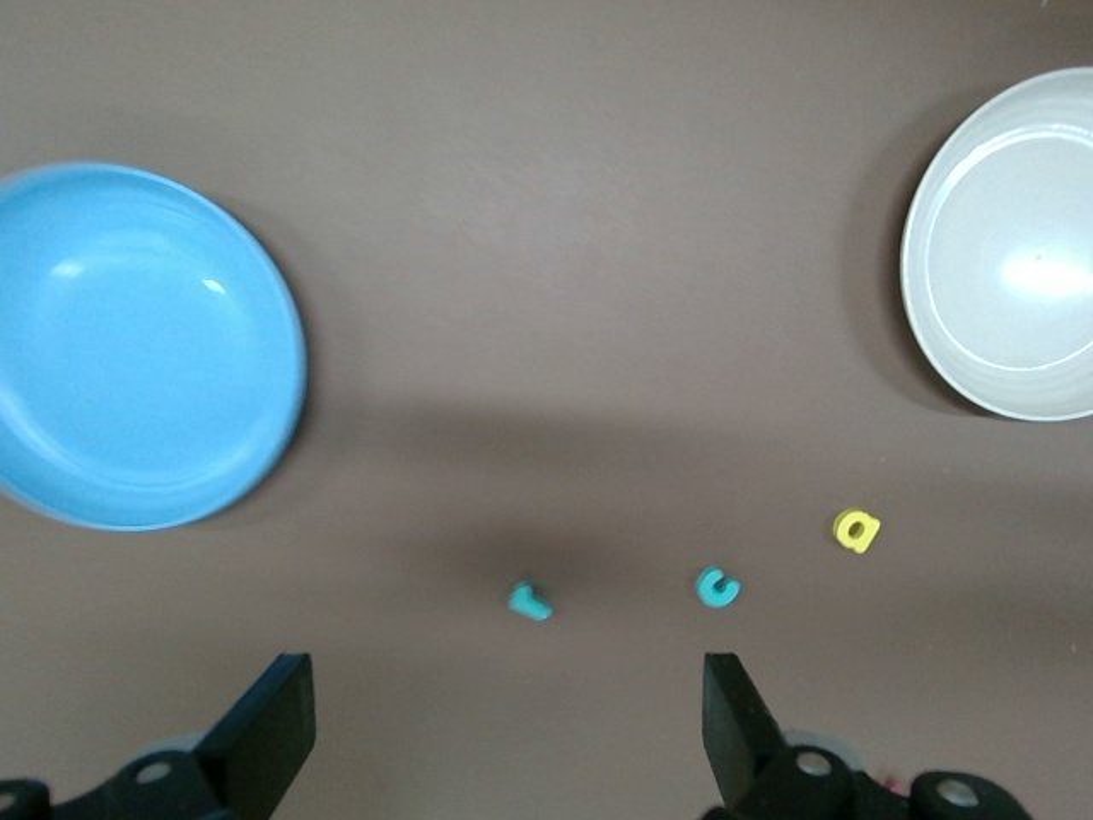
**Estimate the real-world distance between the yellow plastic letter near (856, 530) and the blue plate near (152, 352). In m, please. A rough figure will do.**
They're about 0.44 m apart.

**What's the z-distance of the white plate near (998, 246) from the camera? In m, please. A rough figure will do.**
Looks like 0.39 m.

